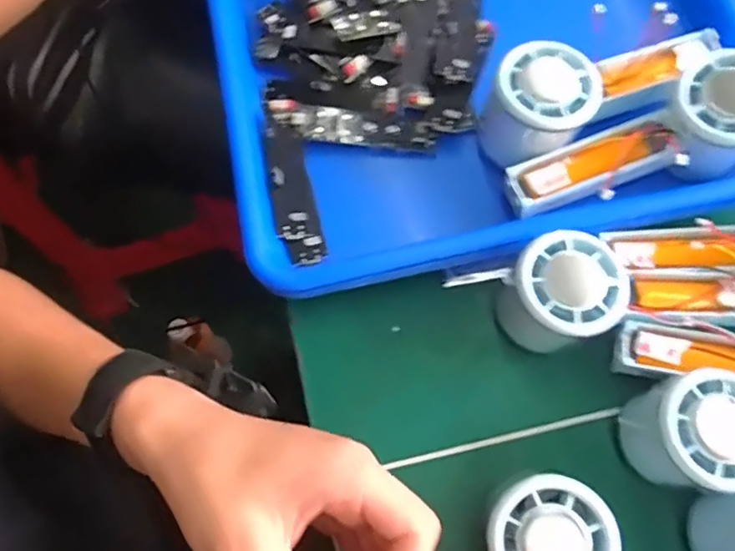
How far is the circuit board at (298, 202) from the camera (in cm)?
38.3
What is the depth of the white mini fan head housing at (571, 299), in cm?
34.8
